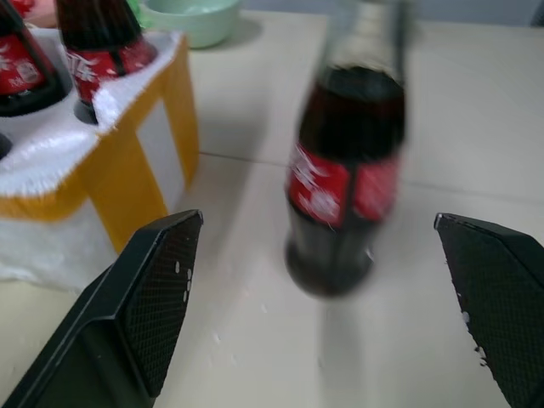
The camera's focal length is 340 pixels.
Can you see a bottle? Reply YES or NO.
YES
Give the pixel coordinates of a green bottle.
I don't see any green bottle in this image.
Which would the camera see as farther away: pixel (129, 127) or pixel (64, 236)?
When pixel (129, 127) and pixel (64, 236) are compared by camera distance, the farther is pixel (129, 127).
